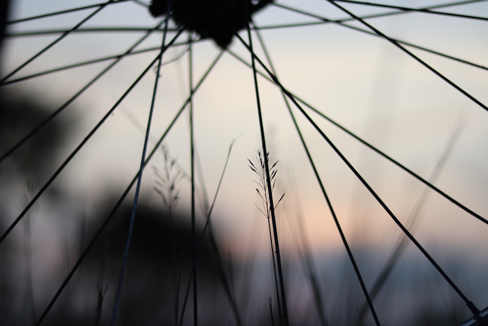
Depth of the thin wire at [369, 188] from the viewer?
0.428 m.
